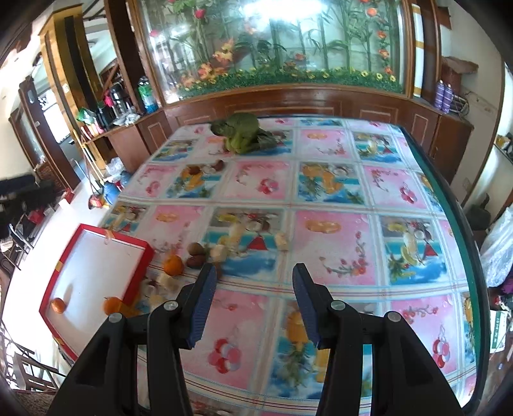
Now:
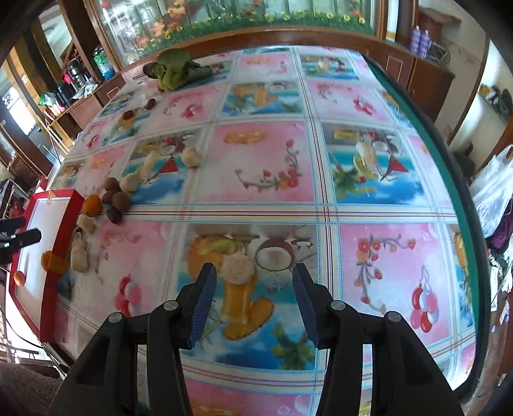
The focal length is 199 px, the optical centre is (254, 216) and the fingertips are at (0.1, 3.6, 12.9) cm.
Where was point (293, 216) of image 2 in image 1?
[363, 296]
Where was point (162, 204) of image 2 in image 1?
[256, 279]
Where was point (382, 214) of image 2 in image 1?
[418, 291]
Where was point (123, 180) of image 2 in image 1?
[215, 250]
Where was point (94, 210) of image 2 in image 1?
[176, 271]
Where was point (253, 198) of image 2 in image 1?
[335, 282]
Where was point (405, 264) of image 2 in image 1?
[430, 324]
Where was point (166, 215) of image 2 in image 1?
[262, 289]
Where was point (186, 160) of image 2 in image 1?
[280, 245]
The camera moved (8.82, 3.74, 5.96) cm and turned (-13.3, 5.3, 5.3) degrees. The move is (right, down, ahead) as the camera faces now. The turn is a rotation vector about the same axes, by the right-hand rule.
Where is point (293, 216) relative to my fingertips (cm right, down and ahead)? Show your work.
Same point in image 1: (363, 296)
Lens distortion: too large to triangulate
Estimated depth ≈ 17.8 cm
Right of the camera = (x − centre x) × depth / focal length = (293 − 254) × 17.8 / 199 = 3.5 cm
Down from the camera = (y − centre y) × depth / focal length = (216 − 216) × 17.8 / 199 = 0.0 cm
From the fingertips = (right, down, depth) − fingertips = (3.5, 0.0, 17.8) − (0.1, 3.6, 12.9) = (3.4, -3.6, 4.9) cm
If I closed now, would that point be between the fingertips? no
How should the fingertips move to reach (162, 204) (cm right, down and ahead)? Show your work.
Same point in image 1: (256, 279)
Lens distortion: too large to triangulate
Estimated depth ≈ 20.7 cm
Right of the camera ≈ -10.4 cm
Down from the camera ≈ -1.4 cm
From the fingertips = (right, down, depth) − fingertips = (-10.4, -1.4, 20.7) − (0.1, 3.6, 12.9) = (-10.5, -5.0, 7.8) cm
If I closed now, would that point be between the fingertips? no
